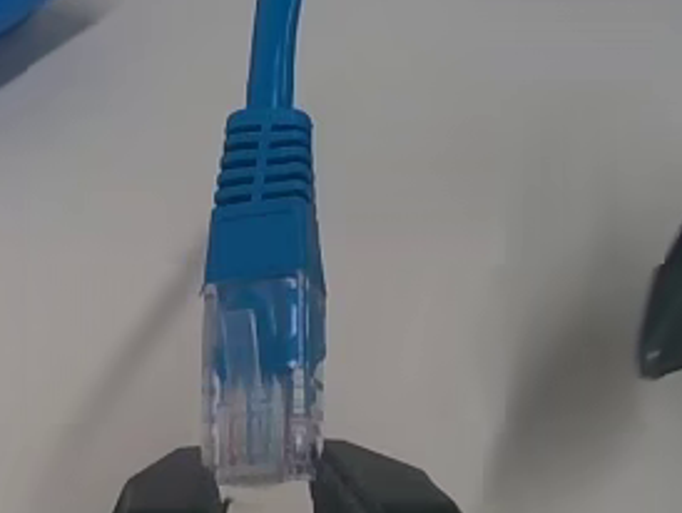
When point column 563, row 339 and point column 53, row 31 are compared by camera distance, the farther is point column 53, row 31.
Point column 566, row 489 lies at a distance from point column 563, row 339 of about 0.051 meters.
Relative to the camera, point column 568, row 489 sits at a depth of 0.221 meters.
